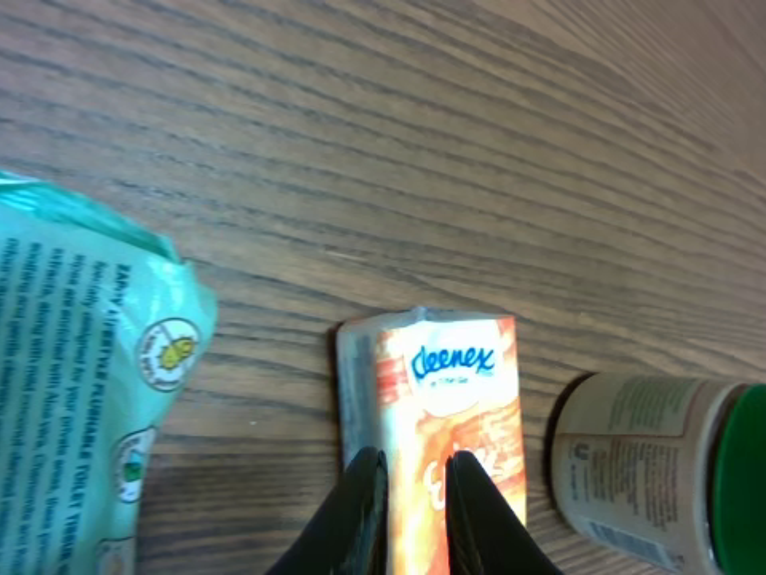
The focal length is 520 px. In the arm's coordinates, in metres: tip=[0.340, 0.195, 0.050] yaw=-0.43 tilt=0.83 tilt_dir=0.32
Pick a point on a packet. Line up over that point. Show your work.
Packet: at (67, 305)
Spot straight below the gripper: (292, 431)
Error right in the image ≈ -0.054 m
Error up in the image ≈ 0.030 m
Image right, in the arm's axes = (cos(yaw), sin(yaw)) = (cos(-0.43), sin(-0.43)) = (0.909, -0.417)
Image up, in the arm's axes = (-sin(yaw), cos(yaw)) = (0.417, 0.909)
Move = error right * image right + error up * image up = -0.054 * (0.909, -0.417) + 0.030 * (0.417, 0.909) = (-0.037, 0.050) m
Goal = tip + move = (0.340, 0.195) + (-0.037, 0.050) = (0.303, 0.245) m
Distance to move = sqrt((-0.037)^2 + 0.050^2) = 0.062 m
Lined up already (within 0.02 m)? 0.062 >= 0.02, so no
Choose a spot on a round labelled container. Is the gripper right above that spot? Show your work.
Round labelled container: at (712, 470)
Spot straight below the gripper: (292, 431)
Error right in the image ≈ 0.102 m
Error up in the image ≈ -0.014 m
Image right, in the arm's axes = (cos(yaw), sin(yaw)) = (cos(-0.43), sin(-0.43)) = (0.909, -0.417)
Image up, in the arm's axes = (-sin(yaw), cos(yaw)) = (0.417, 0.909)
Move = error right * image right + error up * image up = 0.102 * (0.909, -0.417) + (-0.014) * (0.417, 0.909) = (0.087, -0.055) m
Goal = tip + move = (0.340, 0.195) + (0.087, -0.055) = (0.427, 0.140) m
Distance to move = sqrt(0.087^2 + (-0.055)^2) = 0.103 m
Lined up (within 0.02 m)? 0.103 >= 0.02, so no
